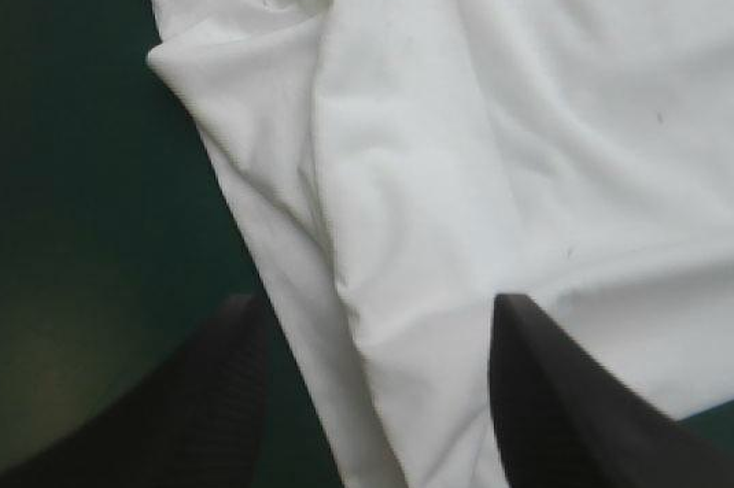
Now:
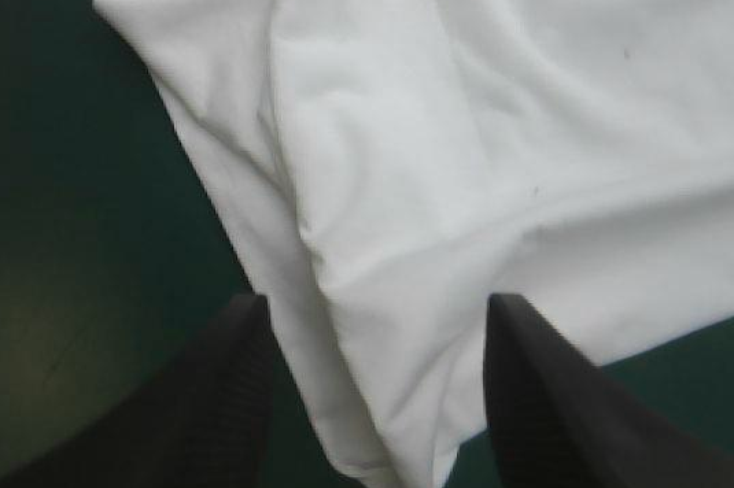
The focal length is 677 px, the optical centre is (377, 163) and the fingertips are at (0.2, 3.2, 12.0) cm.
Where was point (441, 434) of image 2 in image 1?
out of view
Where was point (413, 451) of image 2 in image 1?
out of view
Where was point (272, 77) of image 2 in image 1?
[313, 133]
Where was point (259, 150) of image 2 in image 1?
[299, 204]
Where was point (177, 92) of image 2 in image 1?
[222, 146]
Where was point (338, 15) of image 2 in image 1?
[378, 76]
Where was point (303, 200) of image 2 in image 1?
[340, 255]
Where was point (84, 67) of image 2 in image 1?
[134, 119]
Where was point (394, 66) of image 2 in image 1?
[431, 125]
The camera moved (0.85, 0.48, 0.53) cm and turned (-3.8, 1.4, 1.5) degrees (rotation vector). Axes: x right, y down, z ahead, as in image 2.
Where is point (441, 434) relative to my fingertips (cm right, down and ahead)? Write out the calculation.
Same point in image 1: out of view, so can't triangulate
Estimated depth ≈ 28.5 cm
Right of the camera = (x - centre x) * depth / focal length = (441 - 377) * 28.5 / 677 = 2.7 cm
Down from the camera = (y - centre y) * depth / focal length = (434 - 163) * 28.5 / 677 = 11.4 cm
Offset = (right, down, depth) - fingertips = (2.7, 11.4, 28.5) - (0.2, 3.2, 12.0) = (2.5, 8.2, 16.5) cm
Would the fingertips close on that exact spot? no
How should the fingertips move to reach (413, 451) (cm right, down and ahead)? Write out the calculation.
Same point in image 1: out of view, so can't triangulate
Estimated depth ≈ 25.2 cm
Right of the camera = (x - centre x) * depth / focal length = (413 - 377) * 25.2 / 677 = 1.3 cm
Down from the camera = (y - centre y) * depth / focal length = (451 - 163) * 25.2 / 677 = 10.7 cm
Offset = (right, down, depth) - fingertips = (1.3, 10.7, 25.2) - (0.2, 3.2, 12.0) = (1.1, 7.5, 13.2) cm
Would the fingertips close on that exact spot? no
